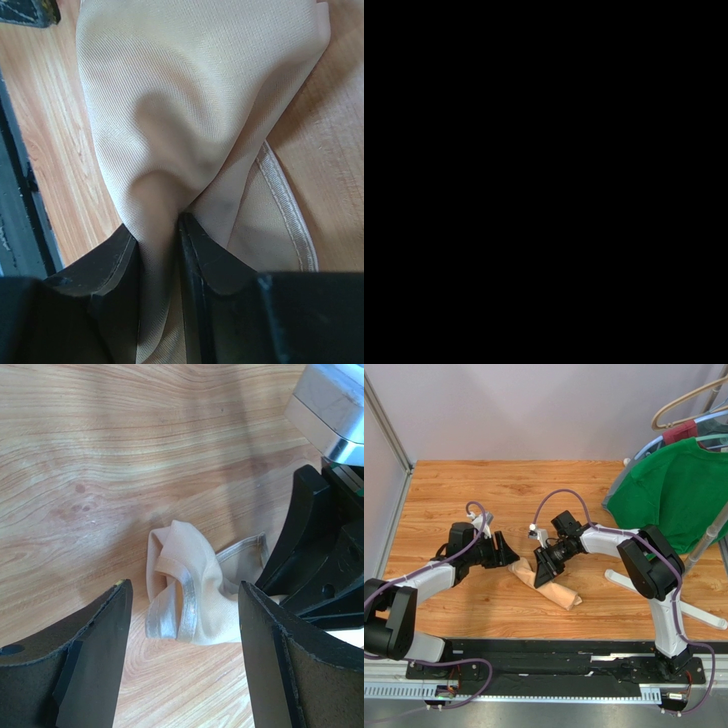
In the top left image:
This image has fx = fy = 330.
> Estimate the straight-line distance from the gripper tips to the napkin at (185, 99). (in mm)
66
